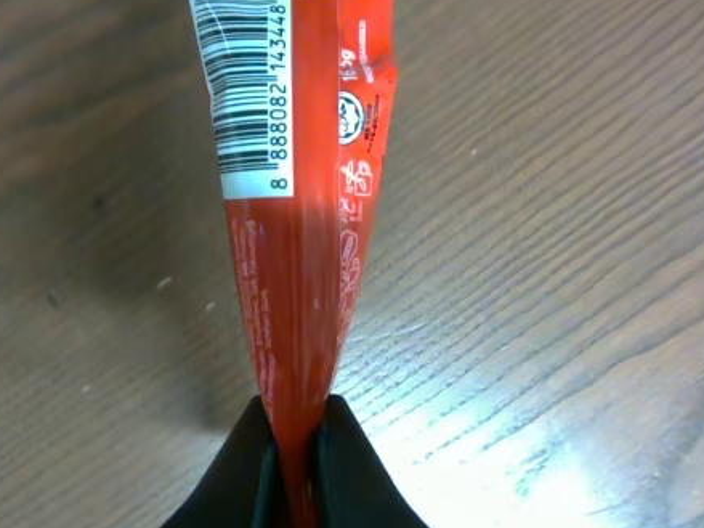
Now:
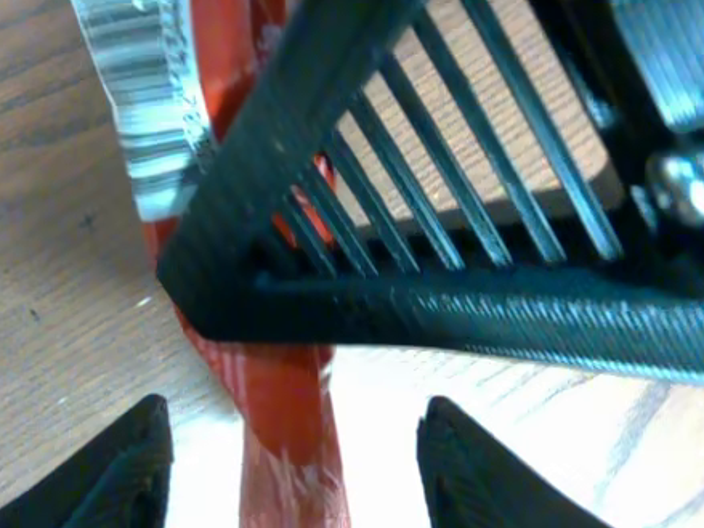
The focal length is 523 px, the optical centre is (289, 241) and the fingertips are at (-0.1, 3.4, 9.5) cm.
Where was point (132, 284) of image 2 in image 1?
[150, 266]
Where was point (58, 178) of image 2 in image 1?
[67, 159]
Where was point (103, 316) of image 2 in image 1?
[123, 300]
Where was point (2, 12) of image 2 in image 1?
out of view
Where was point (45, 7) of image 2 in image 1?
out of view
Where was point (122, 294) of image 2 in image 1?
[141, 276]
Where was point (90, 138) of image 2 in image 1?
[97, 115]
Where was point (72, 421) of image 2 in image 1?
[96, 410]
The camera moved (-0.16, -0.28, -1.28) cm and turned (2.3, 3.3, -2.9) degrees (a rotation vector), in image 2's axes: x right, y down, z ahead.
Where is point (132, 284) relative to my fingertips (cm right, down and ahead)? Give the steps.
Same point in image 1: (150, 266)
Lens distortion: small
Corrected for the turn = (150, 266) rotated by (-2.3, -3.3, 2.9) degrees = (115, 280)
Shift in x = 115 - 132 = -17 px
Pixels from centre = 115 - 289 = -174 px
Depth = (focal length * move right - pixels from centre * move ahead) / shift = (523 * (-0.16) - (-174) * (-1.28)) / (-17) = (-83.68 - 222.72) / (-17) = -306.4 / (-17) = 18.0 cm
Right of the camera = (x - centre x) * depth / focal length = (132 - 289) * 18.0 / 523 = -5.4 cm
Down from the camera = (y - centre y) * depth / focal length = (284 - 241) * 18.0 / 523 = 1.5 cm
From the fingertips = (right, down, depth) - fingertips = (-5.4, 1.5, 18.0) - (-0.1, 3.4, 9.5) = (-5.3, -1.9, 8.5) cm
Between the fingers? no
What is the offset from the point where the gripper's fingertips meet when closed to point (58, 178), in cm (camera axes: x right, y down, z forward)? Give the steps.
Same point in image 1: (67, 159)
Lens distortion: small
Corrected for the turn = (67, 159) rotated by (-2.3, -3.3, 2.9) degrees = (36, 166)
Shift in x = 36 - 58 = -22 px
Pixels from centre = 36 - 289 = -253 px
Depth = (focal length * move right - pixels from centre * move ahead) / shift = (523 * (-0.16) - (-253) * (-1.28)) / (-22) = (-83.68 - 323.84) / (-22) = -407.52 / (-22) = 18.5 cm
Right of the camera = (x - centre x) * depth / focal length = (58 - 289) * 18.5 / 523 = -8.2 cm
Down from the camera = (y - centre y) * depth / focal length = (178 - 241) * 18.5 / 523 = -2.2 cm
From the fingertips = (right, down, depth) - fingertips = (-8.2, -2.2, 18.5) - (-0.1, 3.4, 9.5) = (-8.1, -5.6, 9.0) cm
Between the fingers? no
